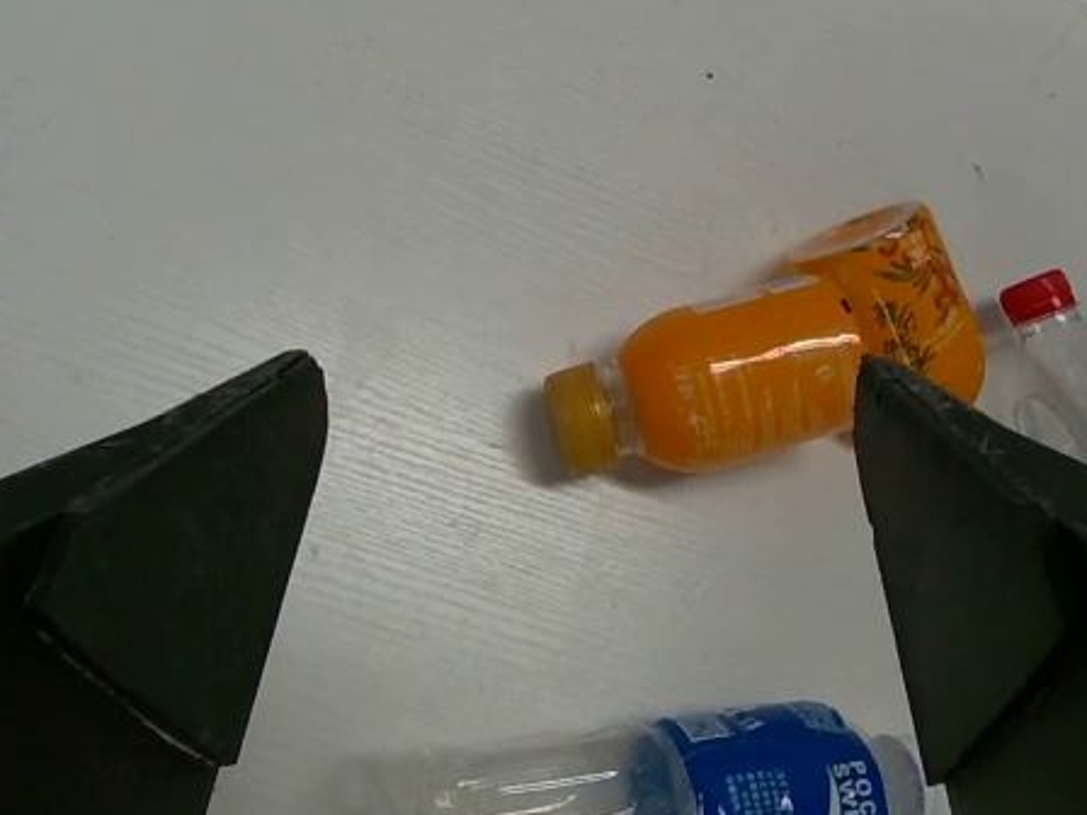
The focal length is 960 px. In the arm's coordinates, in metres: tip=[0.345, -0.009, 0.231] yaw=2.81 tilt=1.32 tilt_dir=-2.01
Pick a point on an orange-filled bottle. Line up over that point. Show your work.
Orange-filled bottle: at (721, 382)
Where the gripper would land: (356, 547)
Offset right in the image ≈ 0.112 m
Offset up in the image ≈ 0.058 m
Image right, in the arm's axes = (cos(yaw), sin(yaw)) = (cos(2.81), sin(2.81)) = (-0.946, 0.326)
Image up, in the arm's axes = (-sin(yaw), cos(yaw)) = (-0.326, -0.946)
Move = offset right × image right + offset up × image up = 0.112 × (-0.946, 0.326) + 0.058 × (-0.326, -0.946) = (-0.125, -0.018) m
New position = tip + move = (0.345, -0.009) + (-0.125, -0.018) = (0.220, -0.027) m
Length of the move = √((-0.125)² + (-0.018)²) = 0.126 m
Lined up before moving (within 0.02 m)? 0.126 ≥ 0.02, so no
